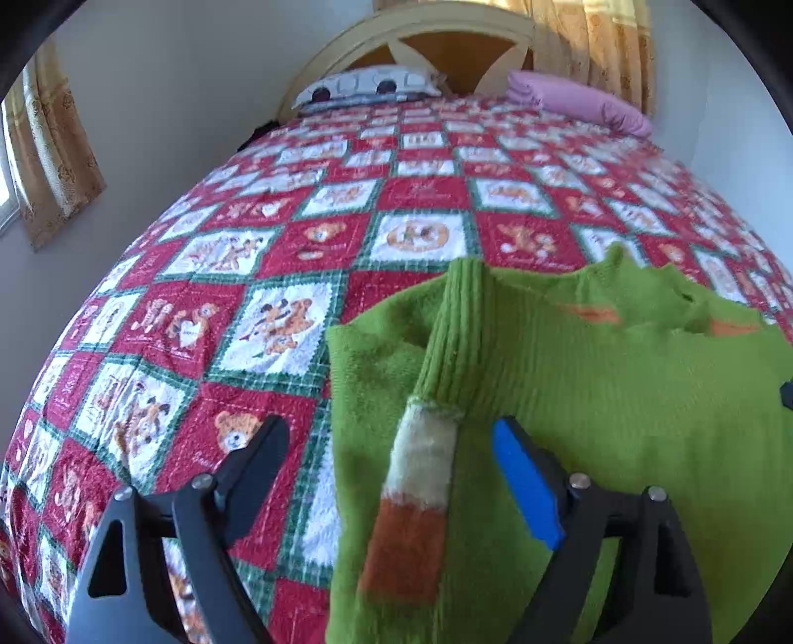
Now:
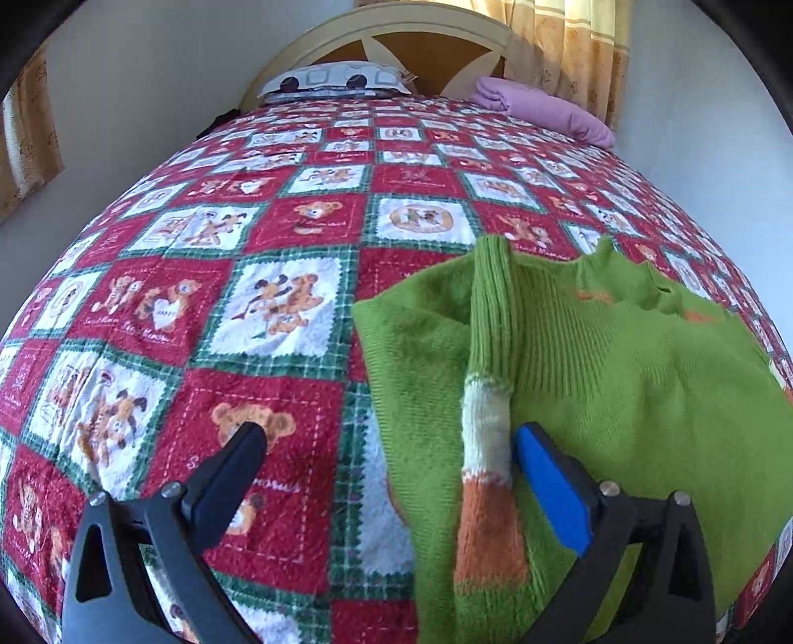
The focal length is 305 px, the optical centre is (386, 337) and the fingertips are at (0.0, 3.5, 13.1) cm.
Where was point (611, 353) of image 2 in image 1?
[600, 376]
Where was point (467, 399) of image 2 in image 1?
[404, 422]
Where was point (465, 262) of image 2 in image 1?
[439, 285]
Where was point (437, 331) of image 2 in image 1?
[393, 357]
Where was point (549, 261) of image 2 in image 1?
[543, 275]
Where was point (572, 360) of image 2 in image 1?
[543, 386]
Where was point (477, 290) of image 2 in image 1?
[441, 316]
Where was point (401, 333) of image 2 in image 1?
[358, 358]
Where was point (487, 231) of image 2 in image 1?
[482, 244]
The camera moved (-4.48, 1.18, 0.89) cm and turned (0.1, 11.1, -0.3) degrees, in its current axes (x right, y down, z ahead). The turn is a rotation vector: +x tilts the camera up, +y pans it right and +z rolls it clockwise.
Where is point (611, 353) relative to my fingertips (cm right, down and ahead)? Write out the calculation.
In image 1: (600, 376)
Lens distortion: too large to triangulate
Depth by eye ≈ 12.7 cm
Right of the camera ≈ 11.8 cm
Down from the camera ≈ 0.9 cm
Offset = (right, down, depth) - fingertips = (11.8, 0.9, 12.7) - (0.0, 3.5, 13.1) = (11.8, -2.6, -0.4) cm
Would the fingertips close on that exact spot? no
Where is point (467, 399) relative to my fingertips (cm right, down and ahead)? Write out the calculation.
In image 1: (404, 422)
Lens distortion: small
With the camera's turn undone = (404, 422) rotated by (-0.1, -11.1, 0.3) degrees = (344, 423)
Parallax in x = 344 - 467 = -123 px
Pixels from centre = 344 - 386 = -42 px
Depth = (focal length · move right - pixels from centre · move ahead) / parallax = (305 · (-4.48) - (-42) · 0.89) / (-123) = (-1366.4 - (-37.38)) / (-123) = -1329.02 / (-123) = 10.8 cm
Right of the camera ≈ 3.0 cm
Down from the camera ≈ 2.3 cm
Offset = (right, down, depth) - fingertips = (3.0, 2.3, 10.8) - (0.0, 3.5, 13.1) = (3.0, -1.2, -2.3) cm
Would the fingertips close on that exact spot? maybe
